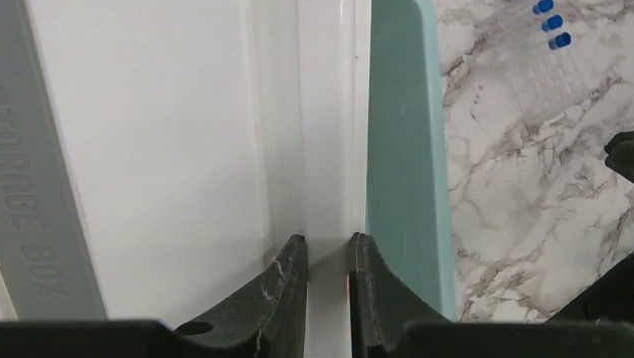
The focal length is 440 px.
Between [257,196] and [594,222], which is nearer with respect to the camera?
[257,196]

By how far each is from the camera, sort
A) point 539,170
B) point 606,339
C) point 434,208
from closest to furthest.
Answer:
point 606,339 < point 434,208 < point 539,170

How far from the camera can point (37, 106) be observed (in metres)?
0.15

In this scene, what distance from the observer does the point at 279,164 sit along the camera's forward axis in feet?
0.52

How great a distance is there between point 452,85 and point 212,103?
1.210 ft

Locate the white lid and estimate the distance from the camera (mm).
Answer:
[175, 94], 150 mm

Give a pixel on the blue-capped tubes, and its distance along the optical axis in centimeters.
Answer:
(549, 24), 40.6 centimeters

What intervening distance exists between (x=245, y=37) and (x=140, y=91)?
0.04m

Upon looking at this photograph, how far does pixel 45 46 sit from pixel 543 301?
0.51 metres

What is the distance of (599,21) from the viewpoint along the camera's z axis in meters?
0.54

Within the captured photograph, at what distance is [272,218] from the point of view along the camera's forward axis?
0.557 ft

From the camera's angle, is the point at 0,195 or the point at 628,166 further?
the point at 628,166

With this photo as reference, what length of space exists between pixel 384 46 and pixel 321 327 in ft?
0.76

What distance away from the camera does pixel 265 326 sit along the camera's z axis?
0.242 ft

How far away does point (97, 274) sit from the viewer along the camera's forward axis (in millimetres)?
177

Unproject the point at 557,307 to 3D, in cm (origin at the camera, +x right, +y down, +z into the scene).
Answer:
(27.8, 14.9, 47.7)

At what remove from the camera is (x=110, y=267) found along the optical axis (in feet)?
0.58

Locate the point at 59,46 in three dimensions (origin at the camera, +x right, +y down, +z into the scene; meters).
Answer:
(-0.081, -0.042, 0.145)

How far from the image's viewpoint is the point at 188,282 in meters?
0.18
